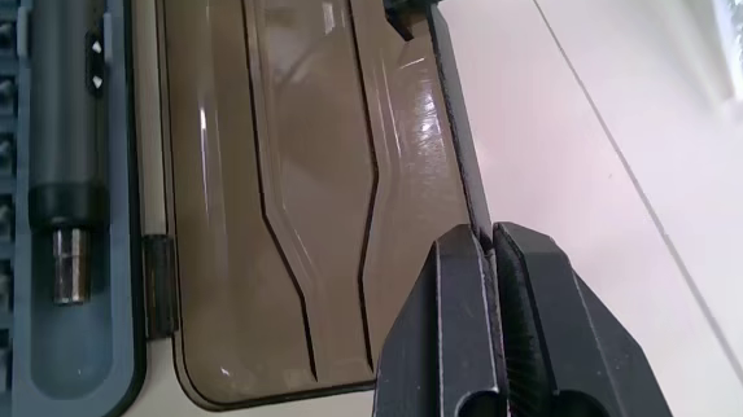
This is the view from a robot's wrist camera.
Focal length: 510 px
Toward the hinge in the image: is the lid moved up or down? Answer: down
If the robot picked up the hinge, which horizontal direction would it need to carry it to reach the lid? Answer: right
